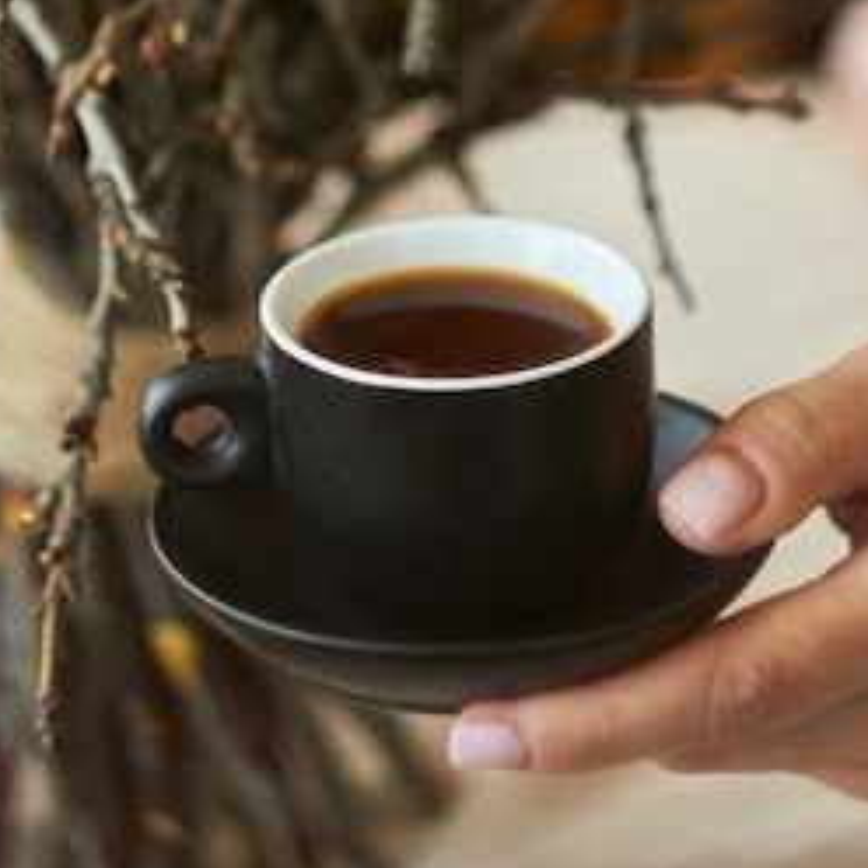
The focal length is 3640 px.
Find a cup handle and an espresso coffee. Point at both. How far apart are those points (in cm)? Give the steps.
Cup handle: at (211, 393), depth ~ 64.2 cm
Espresso coffee: at (449, 323), depth ~ 66.0 cm
Difference across the image ~ 4.3 cm
Depth difference = 66.0 - 64.2 = 1.8 cm
Distance = sqrt(difference across the image**2 + depth difference**2) = sqrt(4.3**2 + 1.8**2) = 4.7 cm
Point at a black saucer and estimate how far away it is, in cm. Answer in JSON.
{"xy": [411, 663], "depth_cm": 62.8}
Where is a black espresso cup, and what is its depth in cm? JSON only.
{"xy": [435, 414], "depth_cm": 61.6}
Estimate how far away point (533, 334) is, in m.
0.66
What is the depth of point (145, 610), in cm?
78.6
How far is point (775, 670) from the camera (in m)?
0.63
